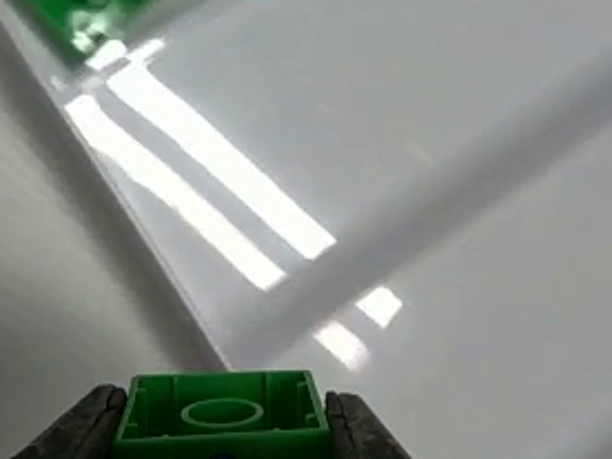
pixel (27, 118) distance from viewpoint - 8.8 inches
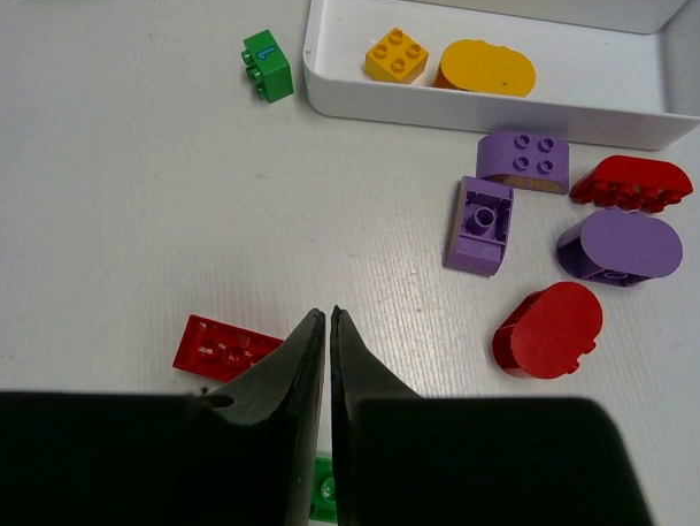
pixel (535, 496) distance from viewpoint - 1.1 inches
